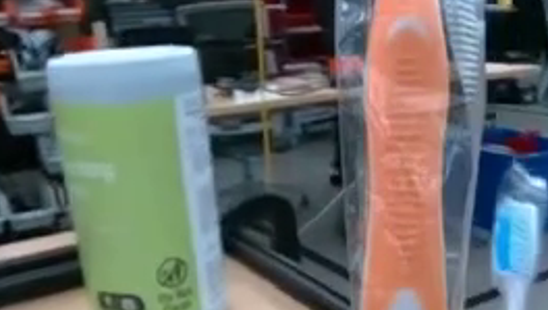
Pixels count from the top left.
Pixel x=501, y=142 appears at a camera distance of 3.2 meters.
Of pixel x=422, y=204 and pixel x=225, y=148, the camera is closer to pixel x=422, y=204.
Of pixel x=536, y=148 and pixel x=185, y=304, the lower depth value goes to pixel x=185, y=304.
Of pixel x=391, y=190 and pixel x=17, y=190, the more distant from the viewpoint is pixel x=17, y=190.
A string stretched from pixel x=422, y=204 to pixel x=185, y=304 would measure 0.4 meters.
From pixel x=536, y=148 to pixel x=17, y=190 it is 2.3 meters.
